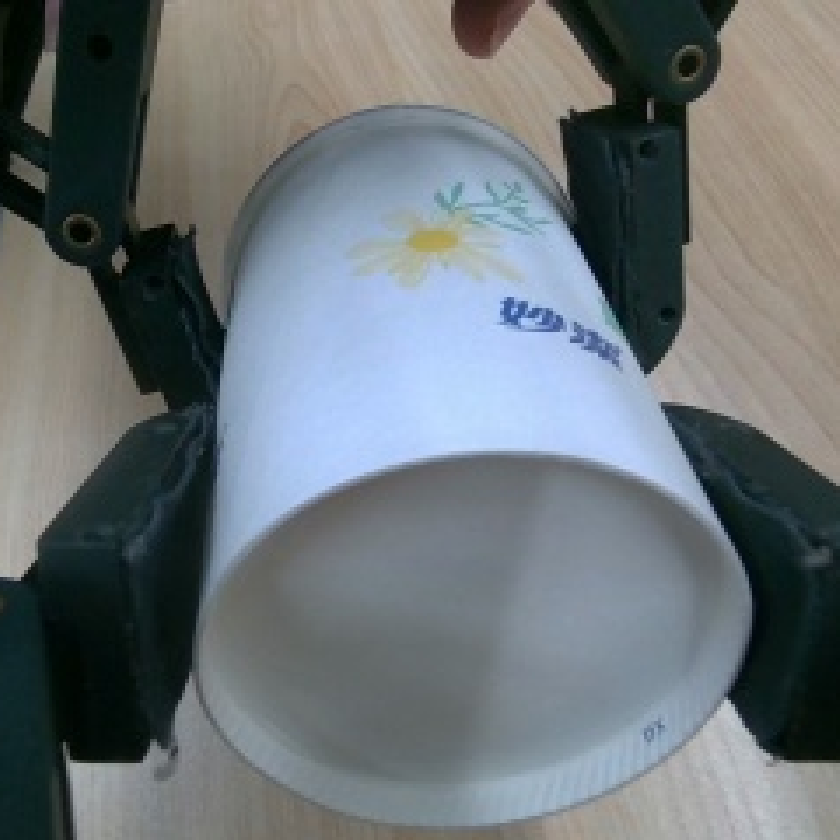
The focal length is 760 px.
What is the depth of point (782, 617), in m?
0.069
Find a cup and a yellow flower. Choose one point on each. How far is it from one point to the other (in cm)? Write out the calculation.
Cup: pixel (474, 614), depth ≈ 7.0 cm
Yellow flower: pixel (439, 239), depth ≈ 8.2 cm
Gap in the image plane ≈ 3.7 cm
Depth gap = 8.2 - 7.0 = 1.2 cm
Distance = √(gap in the image plane² + depth gap²) = √(3.7² + 1.2²) = 3.9 cm
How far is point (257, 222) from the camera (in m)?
0.108
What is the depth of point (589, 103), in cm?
28.4
